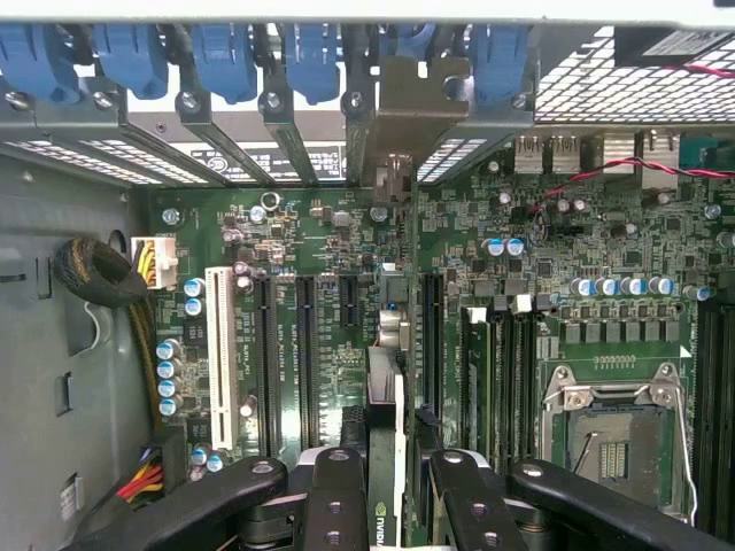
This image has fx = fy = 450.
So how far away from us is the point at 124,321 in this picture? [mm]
I'd say 205mm.

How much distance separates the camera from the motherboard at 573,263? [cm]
22.7cm.

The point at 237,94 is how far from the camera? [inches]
About 4.1in.

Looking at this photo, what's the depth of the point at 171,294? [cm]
Maybe 21.8cm.

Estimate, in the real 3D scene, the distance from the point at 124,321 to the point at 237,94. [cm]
Best guess: 14.4cm.

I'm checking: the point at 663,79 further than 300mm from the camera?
No

